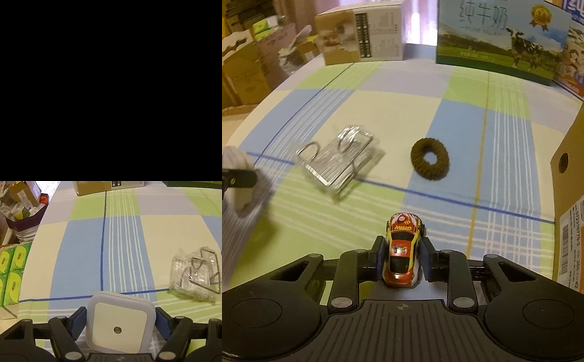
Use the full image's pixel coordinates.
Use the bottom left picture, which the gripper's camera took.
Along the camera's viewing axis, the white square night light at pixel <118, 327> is 4.8 in out.
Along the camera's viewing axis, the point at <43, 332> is 3.4 in out.
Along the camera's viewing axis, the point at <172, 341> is 2.7 in out.
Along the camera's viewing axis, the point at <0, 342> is 2.4 in out.
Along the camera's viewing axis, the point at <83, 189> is 13.5 in out.
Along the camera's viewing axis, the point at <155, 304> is 7.4 in out.
